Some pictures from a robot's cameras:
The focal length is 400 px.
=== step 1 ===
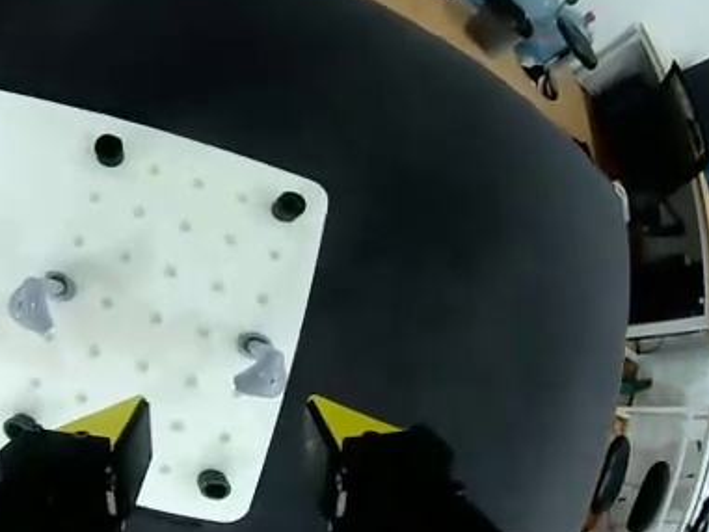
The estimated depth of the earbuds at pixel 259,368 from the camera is 5 inches.
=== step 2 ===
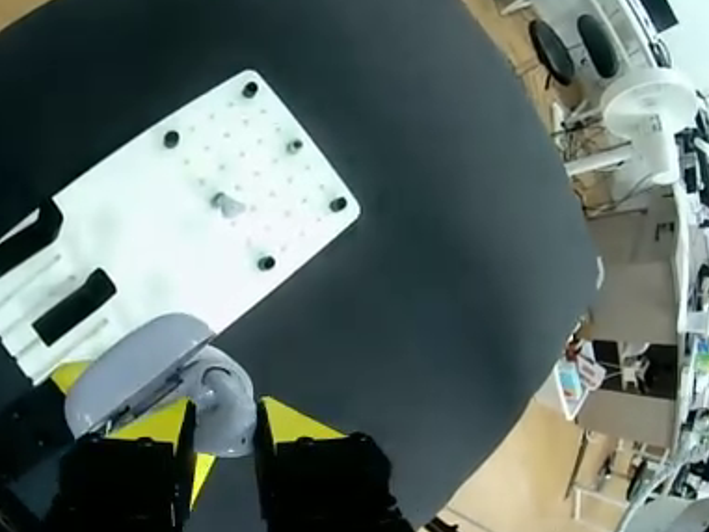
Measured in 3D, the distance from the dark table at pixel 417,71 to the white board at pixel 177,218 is 12 inches.
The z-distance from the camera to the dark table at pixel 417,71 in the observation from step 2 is 16 inches.
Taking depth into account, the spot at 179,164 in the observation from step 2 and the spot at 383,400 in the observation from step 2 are 11 inches apart.
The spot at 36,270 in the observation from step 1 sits 5 inches from the camera.
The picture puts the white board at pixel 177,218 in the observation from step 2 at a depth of 11 inches.
